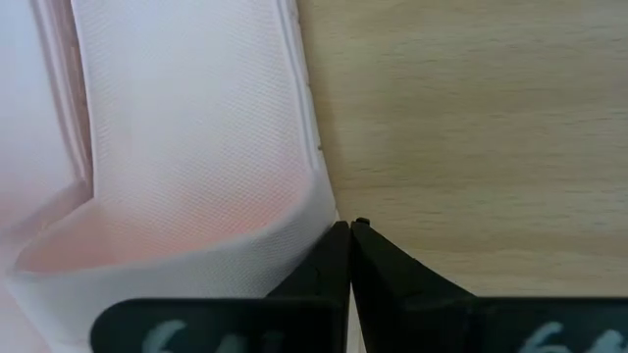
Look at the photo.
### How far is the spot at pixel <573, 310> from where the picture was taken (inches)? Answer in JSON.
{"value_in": 1.4}

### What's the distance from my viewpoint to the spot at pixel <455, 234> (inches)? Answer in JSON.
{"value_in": 5.0}

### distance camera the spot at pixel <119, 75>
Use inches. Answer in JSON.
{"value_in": 5.7}

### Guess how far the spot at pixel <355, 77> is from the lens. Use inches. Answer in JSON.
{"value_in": 5.0}

